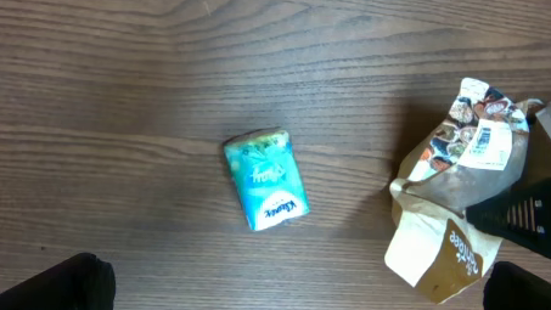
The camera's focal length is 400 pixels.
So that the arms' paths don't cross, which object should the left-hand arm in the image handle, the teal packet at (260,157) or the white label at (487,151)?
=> the teal packet
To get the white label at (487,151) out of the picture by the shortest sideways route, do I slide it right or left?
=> right
